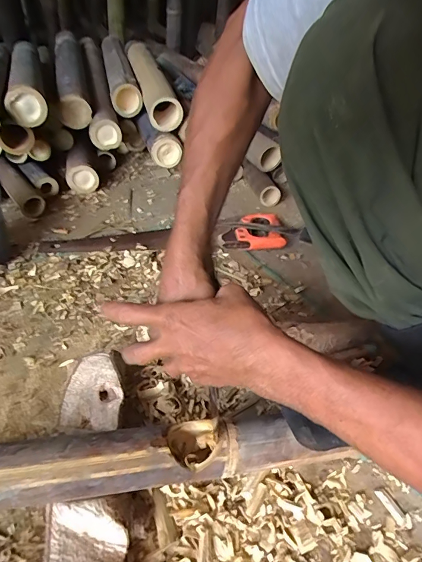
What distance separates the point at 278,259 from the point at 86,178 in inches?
19.20

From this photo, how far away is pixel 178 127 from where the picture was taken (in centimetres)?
87.6

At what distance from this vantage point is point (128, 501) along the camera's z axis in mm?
396

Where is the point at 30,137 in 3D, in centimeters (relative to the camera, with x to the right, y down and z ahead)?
(-37.1, -29.6, 79.9)

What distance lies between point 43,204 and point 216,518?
682 millimetres

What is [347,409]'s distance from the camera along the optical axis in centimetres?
26.8

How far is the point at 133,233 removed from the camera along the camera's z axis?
0.833 m

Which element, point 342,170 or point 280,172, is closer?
point 342,170

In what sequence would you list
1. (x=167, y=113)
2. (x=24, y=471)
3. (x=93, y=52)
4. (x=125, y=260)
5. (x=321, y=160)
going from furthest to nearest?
(x=93, y=52), (x=167, y=113), (x=125, y=260), (x=24, y=471), (x=321, y=160)

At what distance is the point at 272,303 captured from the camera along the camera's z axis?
2.315 ft

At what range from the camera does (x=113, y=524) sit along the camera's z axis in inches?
14.71

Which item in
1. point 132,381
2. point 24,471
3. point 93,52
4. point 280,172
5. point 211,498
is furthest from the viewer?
point 93,52

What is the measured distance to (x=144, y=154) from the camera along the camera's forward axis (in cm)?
109.3

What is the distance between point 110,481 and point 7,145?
0.697 meters

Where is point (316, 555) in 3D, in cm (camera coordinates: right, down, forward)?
(11.2, 29.1, 41.1)

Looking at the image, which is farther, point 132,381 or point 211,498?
point 132,381

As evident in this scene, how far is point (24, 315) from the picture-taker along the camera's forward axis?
2.037ft

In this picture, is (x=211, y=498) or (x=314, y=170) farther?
(x=211, y=498)

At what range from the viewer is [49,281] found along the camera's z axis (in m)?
0.682

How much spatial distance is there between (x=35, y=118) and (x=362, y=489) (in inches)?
32.89

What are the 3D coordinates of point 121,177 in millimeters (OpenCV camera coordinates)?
(-235, -272, 1019)

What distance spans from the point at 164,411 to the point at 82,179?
2.038ft

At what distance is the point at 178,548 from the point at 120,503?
0.248 feet
